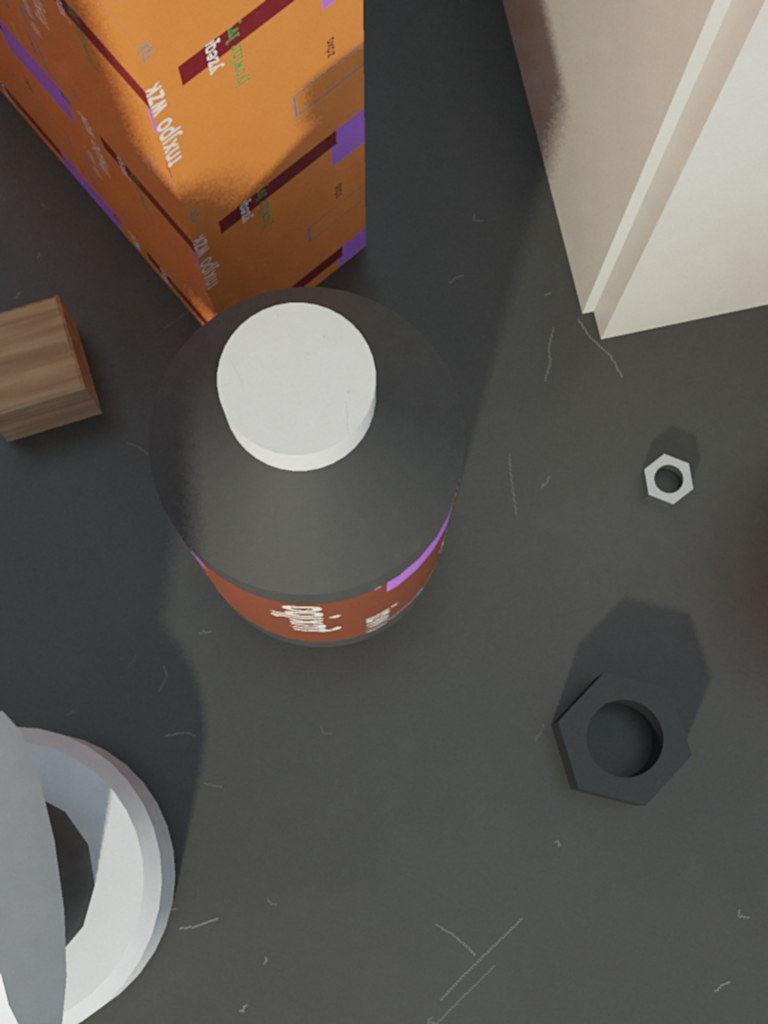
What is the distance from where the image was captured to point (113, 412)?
1.461ft

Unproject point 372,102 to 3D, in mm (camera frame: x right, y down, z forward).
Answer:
(-4, -125, 465)

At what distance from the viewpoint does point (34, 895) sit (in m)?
0.274

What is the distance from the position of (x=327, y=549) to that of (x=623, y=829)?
0.503 feet

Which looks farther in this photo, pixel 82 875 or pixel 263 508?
pixel 82 875

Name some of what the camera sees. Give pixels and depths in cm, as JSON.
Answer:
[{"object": "nut", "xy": [660, 727], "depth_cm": 41.3}]

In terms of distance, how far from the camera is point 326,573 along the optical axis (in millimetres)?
324

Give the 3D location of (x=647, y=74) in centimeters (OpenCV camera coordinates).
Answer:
(5.7, -9.5, 33.1)

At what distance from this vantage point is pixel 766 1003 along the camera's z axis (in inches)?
16.32

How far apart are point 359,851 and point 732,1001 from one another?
109 mm

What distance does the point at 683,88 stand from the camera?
312 millimetres

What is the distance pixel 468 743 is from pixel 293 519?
138mm

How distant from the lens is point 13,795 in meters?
0.272

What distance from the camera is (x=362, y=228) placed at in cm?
43.9

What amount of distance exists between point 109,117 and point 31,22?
0.027 m

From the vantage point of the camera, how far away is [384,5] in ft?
1.545

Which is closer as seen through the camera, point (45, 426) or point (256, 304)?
point (256, 304)

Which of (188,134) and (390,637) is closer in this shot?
(188,134)
